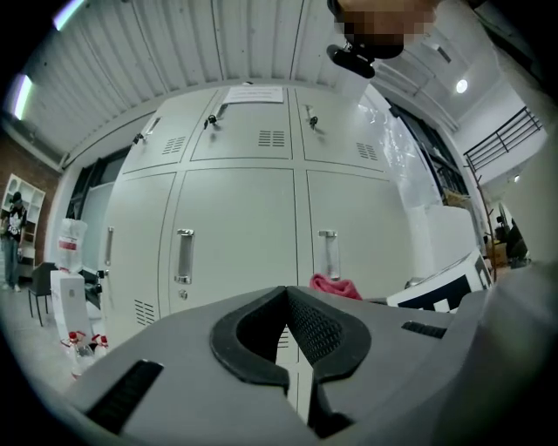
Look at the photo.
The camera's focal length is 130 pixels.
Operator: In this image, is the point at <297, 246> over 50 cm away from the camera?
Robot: No
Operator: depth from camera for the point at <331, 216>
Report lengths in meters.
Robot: 0.271 m
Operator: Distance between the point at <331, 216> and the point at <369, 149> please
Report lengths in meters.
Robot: 0.288 m
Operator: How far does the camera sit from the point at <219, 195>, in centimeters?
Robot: 26.2 cm
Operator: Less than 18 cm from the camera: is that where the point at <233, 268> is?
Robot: No
